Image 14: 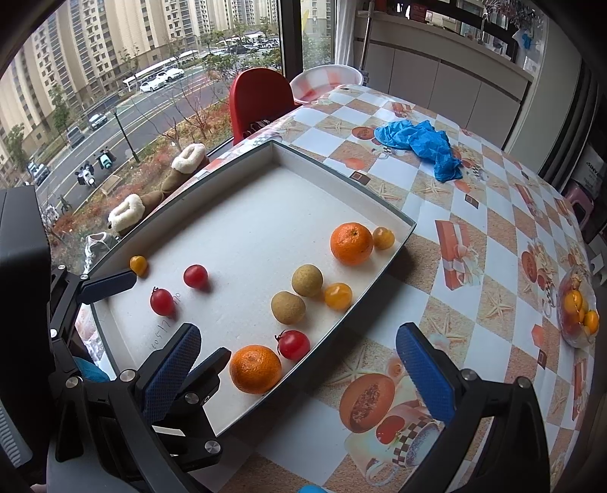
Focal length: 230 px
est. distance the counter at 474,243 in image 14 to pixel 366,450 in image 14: 258 millimetres
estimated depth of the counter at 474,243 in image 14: 230 millimetres
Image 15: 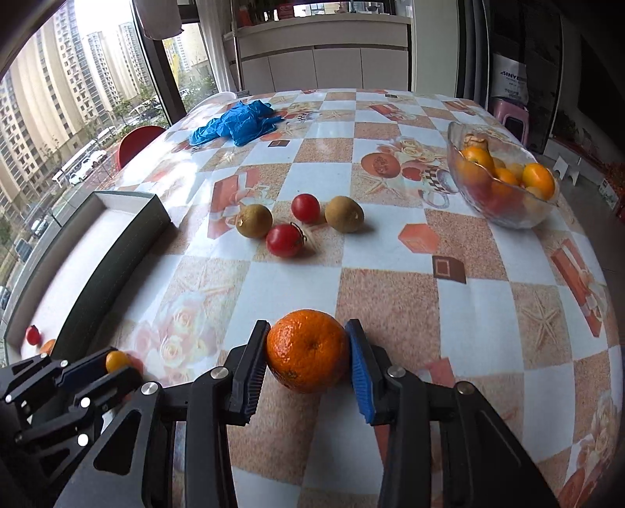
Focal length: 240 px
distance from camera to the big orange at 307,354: 93 millimetres
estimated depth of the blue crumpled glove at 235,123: 289 millimetres
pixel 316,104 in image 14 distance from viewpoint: 407 millimetres
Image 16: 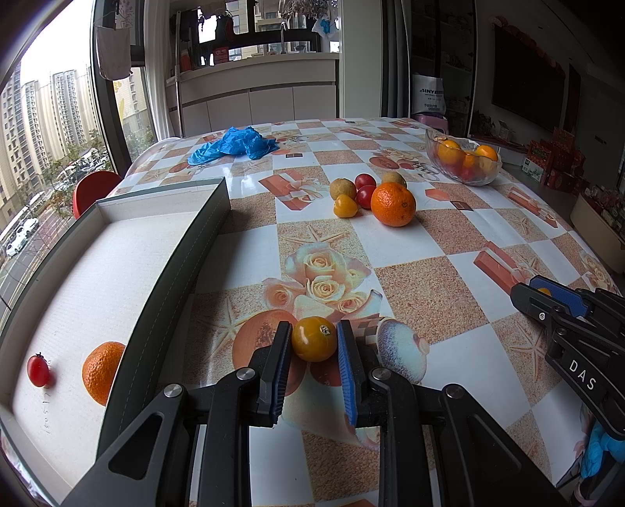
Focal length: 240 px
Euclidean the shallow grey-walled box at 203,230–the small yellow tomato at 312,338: 121 millimetres
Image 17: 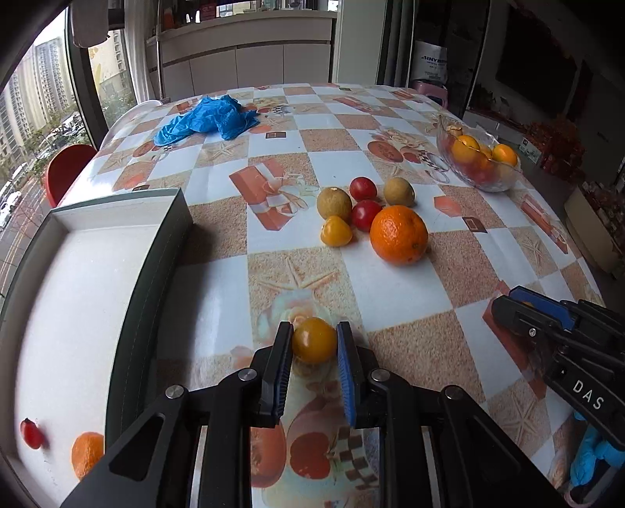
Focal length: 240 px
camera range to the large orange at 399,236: 136 millimetres
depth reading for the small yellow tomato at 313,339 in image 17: 107 millimetres
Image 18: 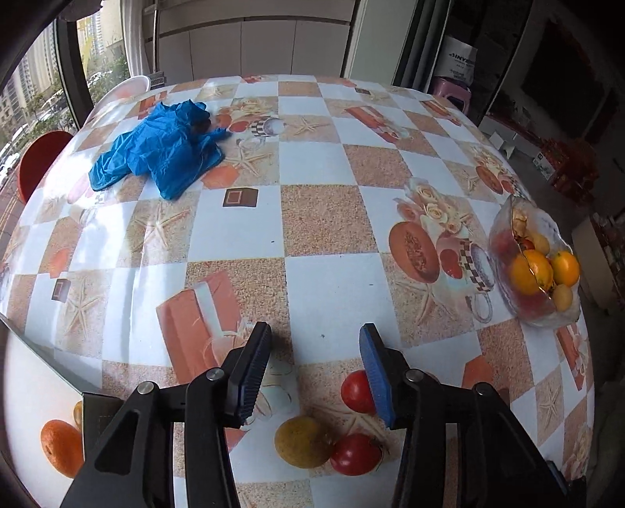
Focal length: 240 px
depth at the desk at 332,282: 146 millimetres
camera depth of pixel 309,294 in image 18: 140 millimetres
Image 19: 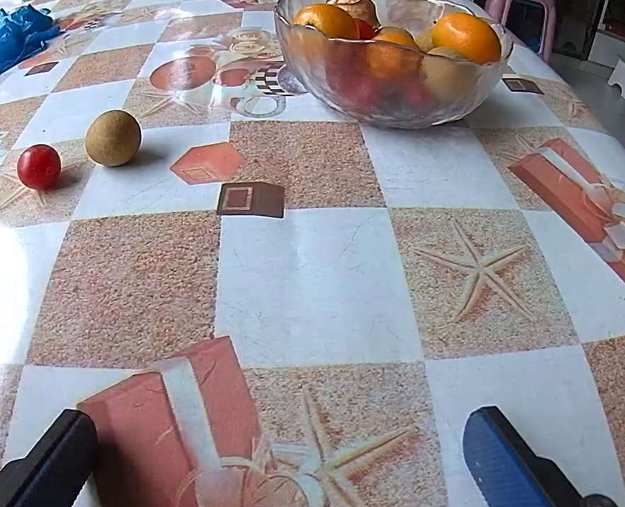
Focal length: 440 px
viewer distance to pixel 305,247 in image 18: 156 millimetres
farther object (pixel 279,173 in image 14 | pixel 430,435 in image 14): Pixel 279,173 in image 14
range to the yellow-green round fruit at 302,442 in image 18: 84 millimetres
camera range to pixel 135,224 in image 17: 170 millimetres
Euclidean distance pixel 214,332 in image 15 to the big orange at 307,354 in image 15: 75 millimetres
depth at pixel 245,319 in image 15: 142 millimetres
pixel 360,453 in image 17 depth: 93 millimetres
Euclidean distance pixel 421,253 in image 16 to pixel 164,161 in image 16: 495 millimetres
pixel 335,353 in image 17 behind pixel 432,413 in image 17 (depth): 62 millimetres
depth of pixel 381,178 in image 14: 287 millimetres
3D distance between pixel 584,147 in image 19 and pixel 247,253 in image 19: 197 millimetres
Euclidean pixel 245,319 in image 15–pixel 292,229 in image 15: 65 millimetres
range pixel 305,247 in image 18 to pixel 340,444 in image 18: 117 millimetres
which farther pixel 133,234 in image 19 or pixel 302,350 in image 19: Pixel 133,234 in image 19
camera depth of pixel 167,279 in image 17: 137 millimetres
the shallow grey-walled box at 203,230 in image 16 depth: 169 millimetres
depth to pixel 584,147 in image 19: 208 millimetres
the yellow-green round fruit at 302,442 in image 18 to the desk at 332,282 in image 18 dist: 92 millimetres
